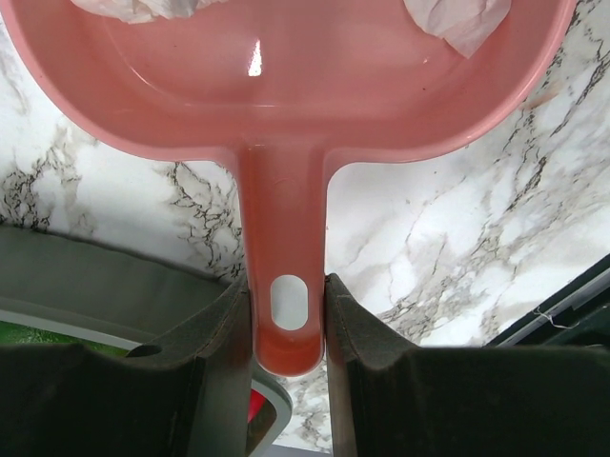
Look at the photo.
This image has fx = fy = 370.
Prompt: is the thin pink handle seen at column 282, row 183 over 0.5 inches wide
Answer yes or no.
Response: yes

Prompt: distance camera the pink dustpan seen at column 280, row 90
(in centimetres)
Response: 12.7

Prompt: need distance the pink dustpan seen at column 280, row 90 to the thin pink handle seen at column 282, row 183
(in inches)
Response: 1.5

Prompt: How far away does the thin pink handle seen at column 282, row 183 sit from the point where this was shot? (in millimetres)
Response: 112

